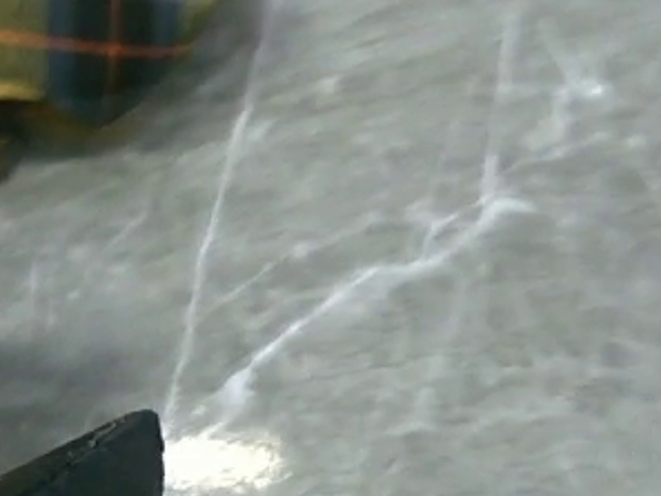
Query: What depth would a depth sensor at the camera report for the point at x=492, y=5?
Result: The camera is 41.2 centimetres from the point at x=492, y=5.
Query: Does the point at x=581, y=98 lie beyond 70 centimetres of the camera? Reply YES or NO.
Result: NO.
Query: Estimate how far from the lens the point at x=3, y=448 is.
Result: Somewhere near 39.0 centimetres.
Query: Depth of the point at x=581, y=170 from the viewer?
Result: Roughly 38.3 centimetres from the viewpoint.
